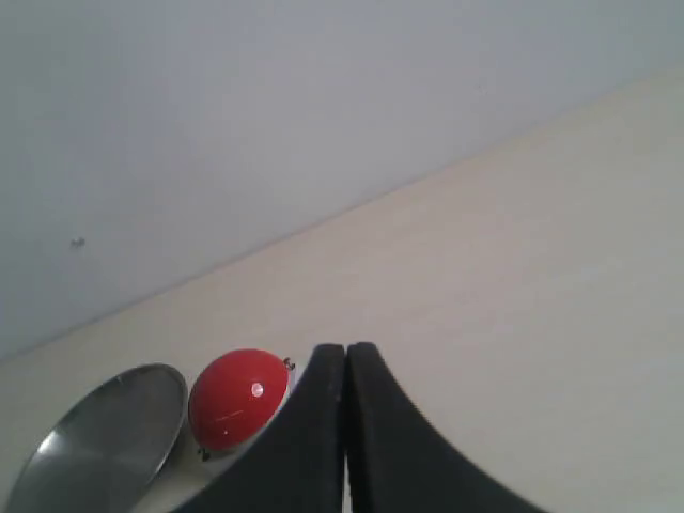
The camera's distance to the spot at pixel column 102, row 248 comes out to 69.9 cm.
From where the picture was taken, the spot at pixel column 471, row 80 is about 57.8 cm away.
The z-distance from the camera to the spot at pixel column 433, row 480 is 6.7 cm.
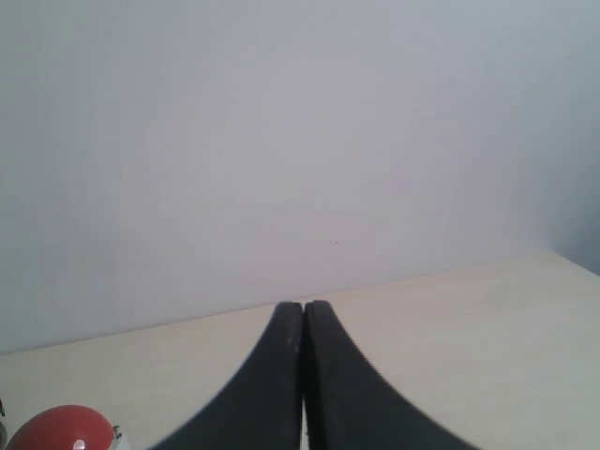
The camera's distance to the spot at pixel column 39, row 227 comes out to 62.8 cm.
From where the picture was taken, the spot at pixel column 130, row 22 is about 54.5 cm away.
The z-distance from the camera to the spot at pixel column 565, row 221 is 68.7 cm.
